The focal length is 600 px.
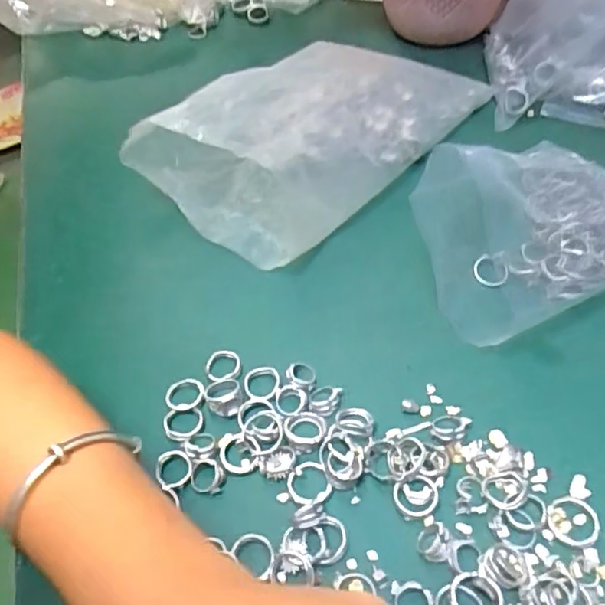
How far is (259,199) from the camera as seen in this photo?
466mm

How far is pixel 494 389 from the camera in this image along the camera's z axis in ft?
1.122

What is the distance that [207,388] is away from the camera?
35.7cm

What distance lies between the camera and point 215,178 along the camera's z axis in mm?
474

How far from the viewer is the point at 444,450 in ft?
1.045

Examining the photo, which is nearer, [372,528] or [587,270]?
[372,528]

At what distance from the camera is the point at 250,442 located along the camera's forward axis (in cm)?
32.9

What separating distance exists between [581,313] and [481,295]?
6.1cm

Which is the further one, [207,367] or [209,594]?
[207,367]

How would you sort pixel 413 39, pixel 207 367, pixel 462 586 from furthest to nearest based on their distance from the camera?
pixel 413 39
pixel 207 367
pixel 462 586

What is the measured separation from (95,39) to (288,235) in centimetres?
40.9

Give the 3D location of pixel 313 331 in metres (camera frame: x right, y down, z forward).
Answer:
(0.007, 0.018, 0.377)

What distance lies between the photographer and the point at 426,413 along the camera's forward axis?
0.338 m

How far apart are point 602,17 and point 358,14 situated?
28.3 cm

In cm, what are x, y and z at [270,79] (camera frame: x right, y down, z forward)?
(-2.5, -17.3, 46.3)

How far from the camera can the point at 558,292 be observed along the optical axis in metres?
0.381

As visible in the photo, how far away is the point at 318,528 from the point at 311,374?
9.2 cm

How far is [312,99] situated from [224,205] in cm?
10.3

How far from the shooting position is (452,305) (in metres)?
0.379

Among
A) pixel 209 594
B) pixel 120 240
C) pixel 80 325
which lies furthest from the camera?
pixel 120 240

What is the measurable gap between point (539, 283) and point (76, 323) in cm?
30.8

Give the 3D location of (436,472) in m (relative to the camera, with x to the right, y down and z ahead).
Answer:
(0.069, 0.087, 0.306)

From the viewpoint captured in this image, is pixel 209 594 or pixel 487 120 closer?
pixel 209 594
